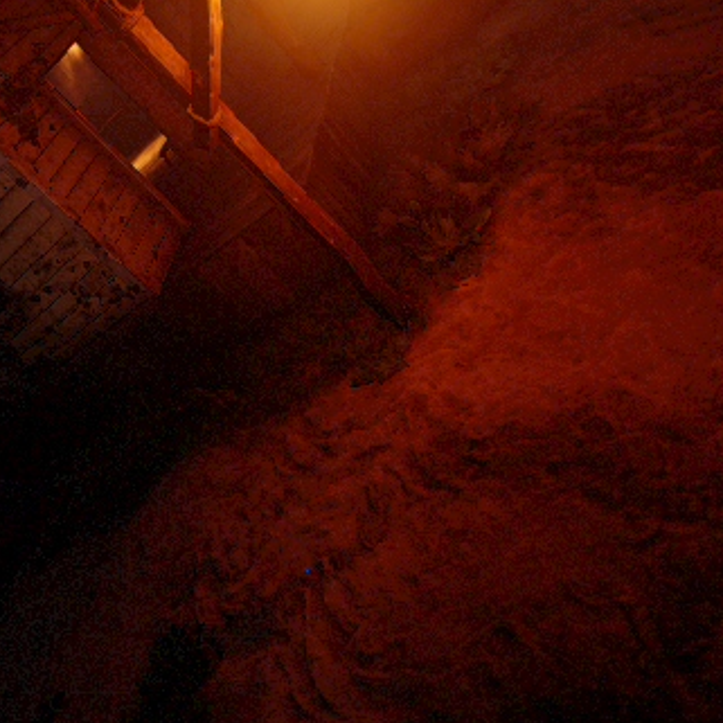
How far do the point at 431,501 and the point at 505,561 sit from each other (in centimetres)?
70

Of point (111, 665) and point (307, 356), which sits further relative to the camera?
point (307, 356)

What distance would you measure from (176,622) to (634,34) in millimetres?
5947

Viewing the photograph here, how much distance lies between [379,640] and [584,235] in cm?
297

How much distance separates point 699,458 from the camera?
139 inches

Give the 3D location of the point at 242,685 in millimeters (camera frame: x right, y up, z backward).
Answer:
(-730, -1975, -4201)

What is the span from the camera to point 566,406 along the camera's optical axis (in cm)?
421

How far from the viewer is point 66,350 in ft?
25.6

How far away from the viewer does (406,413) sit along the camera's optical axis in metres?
4.99

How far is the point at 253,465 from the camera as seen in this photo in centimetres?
583

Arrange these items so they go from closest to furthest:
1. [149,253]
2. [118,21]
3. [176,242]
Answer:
[118,21]
[149,253]
[176,242]

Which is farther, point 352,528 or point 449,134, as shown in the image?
point 449,134

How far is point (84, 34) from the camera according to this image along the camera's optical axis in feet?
27.2

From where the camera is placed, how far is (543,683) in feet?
10.4

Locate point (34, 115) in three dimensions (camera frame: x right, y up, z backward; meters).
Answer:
(-3.27, 2.45, -6.86)

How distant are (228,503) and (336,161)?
376 centimetres

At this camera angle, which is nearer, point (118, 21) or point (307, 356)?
point (118, 21)

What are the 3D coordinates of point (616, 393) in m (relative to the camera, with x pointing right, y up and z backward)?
(1.27, -0.18, -4.07)

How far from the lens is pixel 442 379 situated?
505 cm

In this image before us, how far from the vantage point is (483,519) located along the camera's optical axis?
3.99 metres

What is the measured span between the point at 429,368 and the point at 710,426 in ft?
6.51

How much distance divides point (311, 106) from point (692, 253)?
15.6 feet

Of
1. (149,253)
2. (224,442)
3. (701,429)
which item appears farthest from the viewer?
(149,253)
